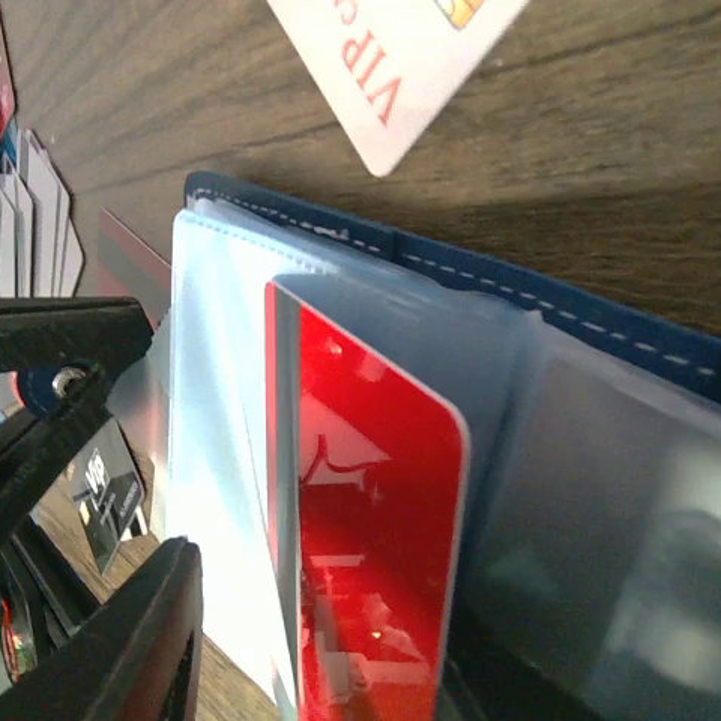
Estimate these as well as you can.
**Question:** After releasing the dark VIP card at pixel (105, 484), which way in the camera image should the wrist move to get to the white VIP card at pixel (386, 60), right or left?
**Answer:** right

**Question:** Suppose both were swapped for identical balls at the same spots. Which ball would appear tinier, the white VIP card at pixel (386, 60) or the dark VIP card at pixel (105, 484)?
**Answer:** the dark VIP card

**Question:** At a constant speed, which of the dark VIP card at pixel (105, 484) or the red card at pixel (383, 443) would the camera reach sooner if heading straight for it?
**Answer:** the red card

**Question:** Shove the red card at pixel (383, 443) away from the dark VIP card at pixel (105, 484): does it go left or right in this picture?
**Answer:** right

